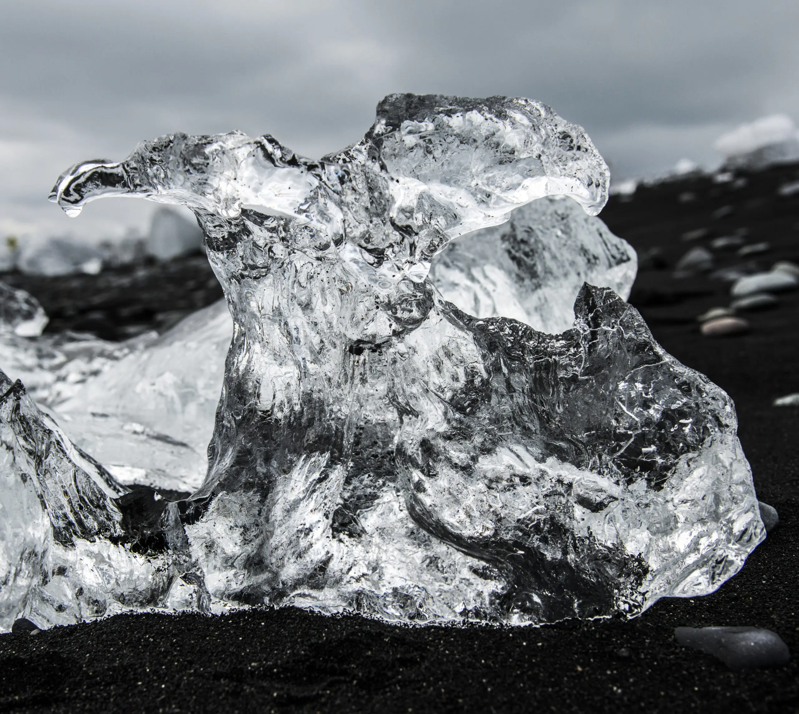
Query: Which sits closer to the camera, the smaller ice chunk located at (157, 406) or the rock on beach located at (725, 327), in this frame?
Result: The smaller ice chunk
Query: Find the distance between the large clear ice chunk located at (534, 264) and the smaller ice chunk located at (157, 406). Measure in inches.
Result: 21 in
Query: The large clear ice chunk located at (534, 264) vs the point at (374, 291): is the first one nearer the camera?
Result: No
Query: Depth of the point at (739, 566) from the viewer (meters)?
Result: 1.02 m
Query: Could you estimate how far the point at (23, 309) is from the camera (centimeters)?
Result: 182 cm
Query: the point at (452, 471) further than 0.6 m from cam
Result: Yes
